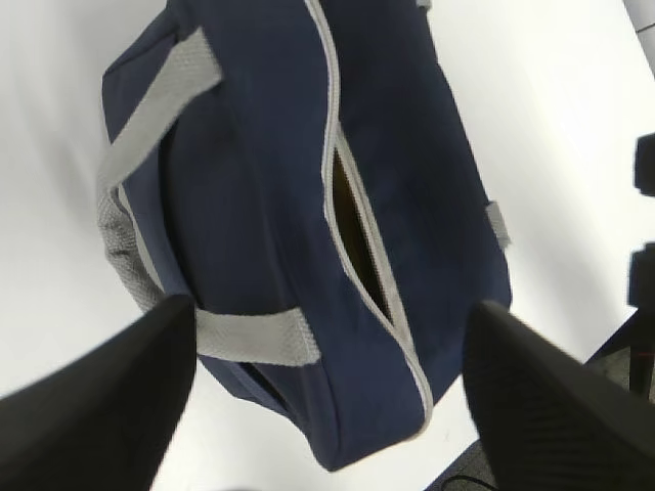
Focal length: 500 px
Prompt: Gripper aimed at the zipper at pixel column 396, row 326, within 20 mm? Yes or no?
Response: no

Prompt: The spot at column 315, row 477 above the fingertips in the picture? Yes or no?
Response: No.

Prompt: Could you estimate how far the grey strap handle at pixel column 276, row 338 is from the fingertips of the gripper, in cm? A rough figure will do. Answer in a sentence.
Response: The grey strap handle at pixel column 276, row 338 is located 5 cm from the end effector's fingertips.

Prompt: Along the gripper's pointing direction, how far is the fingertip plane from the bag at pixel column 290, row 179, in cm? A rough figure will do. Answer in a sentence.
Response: The fingertips would come level with the bag at pixel column 290, row 179 after a forward move of 6 cm.

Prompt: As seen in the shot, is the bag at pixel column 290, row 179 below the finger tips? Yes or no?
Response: No.

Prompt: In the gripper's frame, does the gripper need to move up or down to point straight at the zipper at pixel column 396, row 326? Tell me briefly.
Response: Shift down.

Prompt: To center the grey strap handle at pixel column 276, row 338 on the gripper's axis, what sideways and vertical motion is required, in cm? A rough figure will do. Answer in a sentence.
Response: The gripper should go 2 cm to the left and 2 cm down.

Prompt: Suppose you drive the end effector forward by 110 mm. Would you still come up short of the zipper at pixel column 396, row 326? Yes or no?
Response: no

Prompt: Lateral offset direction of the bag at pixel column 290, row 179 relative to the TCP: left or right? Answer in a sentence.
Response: The lateral correction needed for the bag at pixel column 290, row 179 is to the left.

